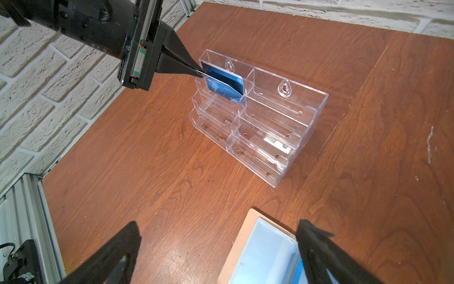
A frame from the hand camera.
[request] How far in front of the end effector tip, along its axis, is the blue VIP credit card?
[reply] 7.8 inches.
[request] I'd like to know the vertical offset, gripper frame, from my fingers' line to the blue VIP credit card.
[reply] Up by 1.9 inches.
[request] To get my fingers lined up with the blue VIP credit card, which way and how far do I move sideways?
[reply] Right by 0.3 inches.
